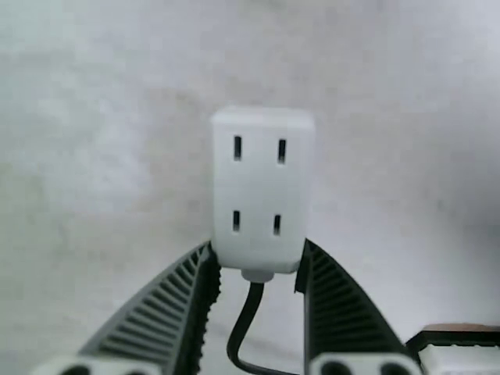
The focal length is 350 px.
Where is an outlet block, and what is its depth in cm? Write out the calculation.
Location: (262, 196)
Endpoints: (213, 193), (309, 196)
Span in the image = √((309 - 213)² + (196 - 193)²) = 96 px
Actual span ≈ 2.7 cm
Depth = focal length × actual span / span in the image = 350 × 2.7 / 96 = 9.8 cm
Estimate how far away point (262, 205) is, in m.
0.102
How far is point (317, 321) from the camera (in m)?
0.089
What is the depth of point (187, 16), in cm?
10.2
